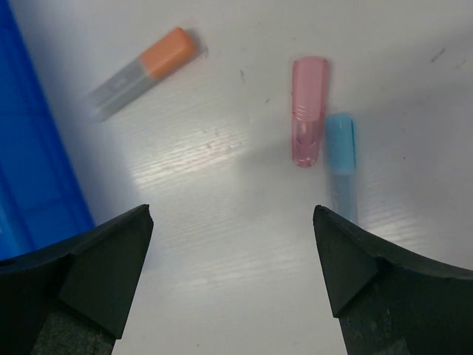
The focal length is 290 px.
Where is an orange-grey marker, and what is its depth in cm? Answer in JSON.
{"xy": [143, 72], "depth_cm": 24.8}
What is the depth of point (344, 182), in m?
0.229
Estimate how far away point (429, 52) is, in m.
0.217
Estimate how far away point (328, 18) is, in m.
0.225
